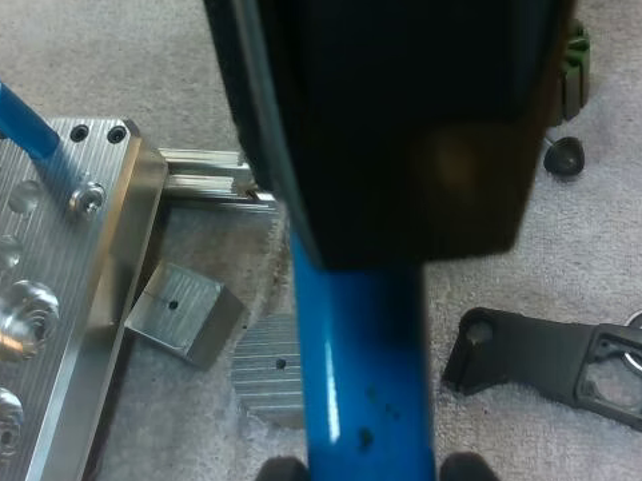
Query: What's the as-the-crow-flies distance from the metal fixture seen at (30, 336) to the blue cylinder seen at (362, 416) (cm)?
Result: 33.0cm
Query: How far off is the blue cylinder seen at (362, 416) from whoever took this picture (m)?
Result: 0.087m
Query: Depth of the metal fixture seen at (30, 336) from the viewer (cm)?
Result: 38.4cm
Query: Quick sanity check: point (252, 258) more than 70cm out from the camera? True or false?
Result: false
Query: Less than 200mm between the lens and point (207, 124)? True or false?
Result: false
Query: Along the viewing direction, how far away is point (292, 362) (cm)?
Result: 37.4cm
